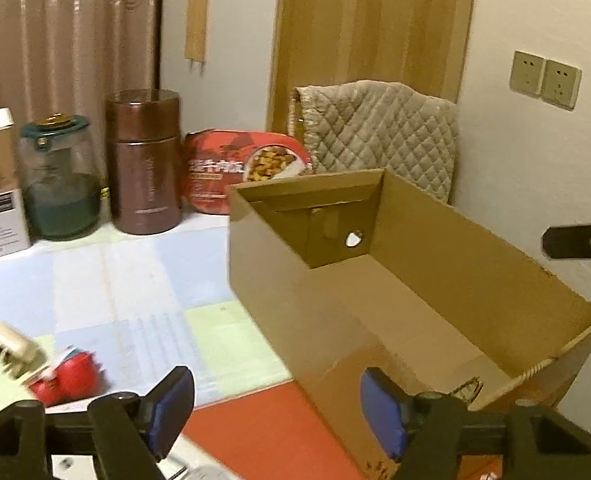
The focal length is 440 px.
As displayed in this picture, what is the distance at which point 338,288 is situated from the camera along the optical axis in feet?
1.754

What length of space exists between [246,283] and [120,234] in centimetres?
25.1

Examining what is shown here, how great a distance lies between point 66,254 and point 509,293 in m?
0.543

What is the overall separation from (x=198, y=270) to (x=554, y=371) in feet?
1.369

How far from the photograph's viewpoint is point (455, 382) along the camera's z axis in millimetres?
411

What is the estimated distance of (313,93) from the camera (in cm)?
73.0

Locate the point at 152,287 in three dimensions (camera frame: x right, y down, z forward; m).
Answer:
(-0.170, 0.055, 0.502)

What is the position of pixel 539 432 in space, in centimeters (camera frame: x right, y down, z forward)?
(5.3, 4.1, 7.8)

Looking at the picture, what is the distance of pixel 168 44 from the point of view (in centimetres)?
122.8

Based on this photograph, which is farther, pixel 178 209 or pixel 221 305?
pixel 178 209

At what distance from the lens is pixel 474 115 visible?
96.0 cm

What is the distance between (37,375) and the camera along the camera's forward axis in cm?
30.9

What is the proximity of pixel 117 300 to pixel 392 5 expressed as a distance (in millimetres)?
732

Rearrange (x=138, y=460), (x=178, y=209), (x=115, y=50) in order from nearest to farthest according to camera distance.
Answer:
(x=138, y=460)
(x=178, y=209)
(x=115, y=50)

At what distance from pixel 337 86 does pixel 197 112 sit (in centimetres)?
47.5

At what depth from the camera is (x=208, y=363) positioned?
0.405 m

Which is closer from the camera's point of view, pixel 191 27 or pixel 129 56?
pixel 191 27

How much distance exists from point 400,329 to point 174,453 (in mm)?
284

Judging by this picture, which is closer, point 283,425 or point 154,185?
point 283,425

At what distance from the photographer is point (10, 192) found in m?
0.488

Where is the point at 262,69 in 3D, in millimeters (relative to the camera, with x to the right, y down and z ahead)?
(-58, -313, 760)

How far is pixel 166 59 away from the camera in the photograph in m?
1.263

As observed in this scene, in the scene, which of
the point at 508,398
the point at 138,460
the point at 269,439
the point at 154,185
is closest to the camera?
the point at 138,460
